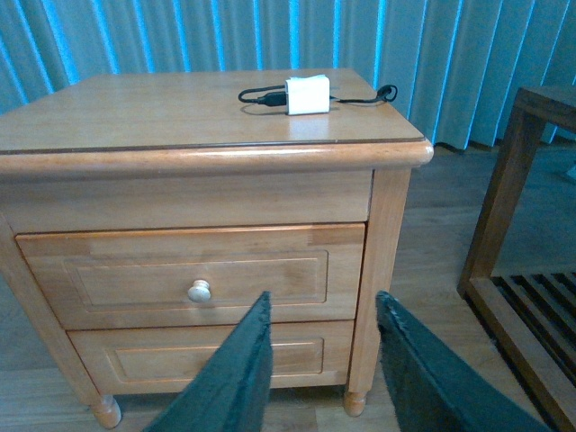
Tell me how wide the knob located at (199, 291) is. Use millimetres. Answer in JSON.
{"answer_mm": 24}

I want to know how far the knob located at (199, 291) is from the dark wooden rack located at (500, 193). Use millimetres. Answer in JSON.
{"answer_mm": 610}

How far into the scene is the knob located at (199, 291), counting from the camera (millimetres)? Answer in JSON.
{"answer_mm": 391}

